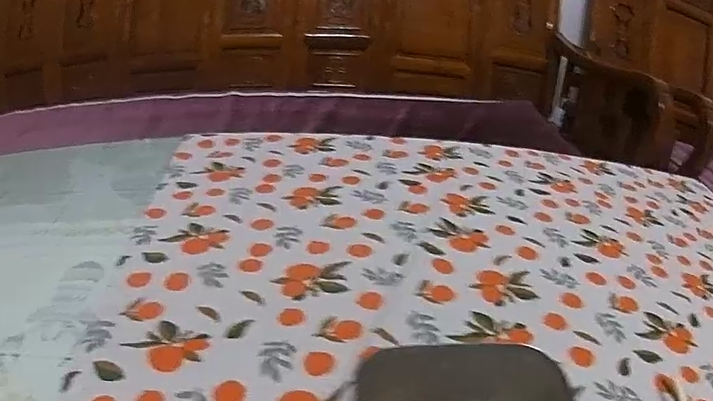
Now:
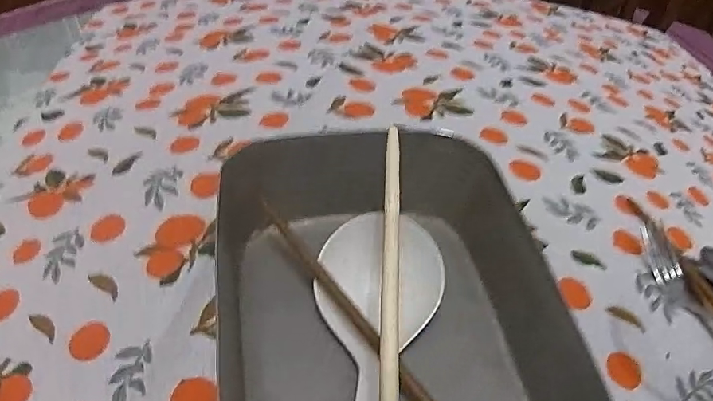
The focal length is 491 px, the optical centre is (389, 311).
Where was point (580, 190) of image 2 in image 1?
[625, 372]
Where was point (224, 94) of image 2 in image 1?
[321, 264]
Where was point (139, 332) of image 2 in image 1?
out of view
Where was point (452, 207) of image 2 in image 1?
out of view
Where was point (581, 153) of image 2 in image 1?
[627, 334]
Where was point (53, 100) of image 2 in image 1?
[154, 240]
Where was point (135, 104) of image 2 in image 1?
[238, 262]
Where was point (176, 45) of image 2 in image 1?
[267, 198]
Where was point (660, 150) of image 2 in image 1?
[693, 321]
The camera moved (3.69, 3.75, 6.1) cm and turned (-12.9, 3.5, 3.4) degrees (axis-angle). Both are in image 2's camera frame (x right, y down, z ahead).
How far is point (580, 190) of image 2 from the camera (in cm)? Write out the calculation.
In image 1: (625, 372)
Lens distortion: too large to triangulate
Depth by eye ≈ 30.1 cm
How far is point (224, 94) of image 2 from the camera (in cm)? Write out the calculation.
In image 1: (321, 264)
Lens distortion: too large to triangulate
Depth by eye ≈ 32.7 cm
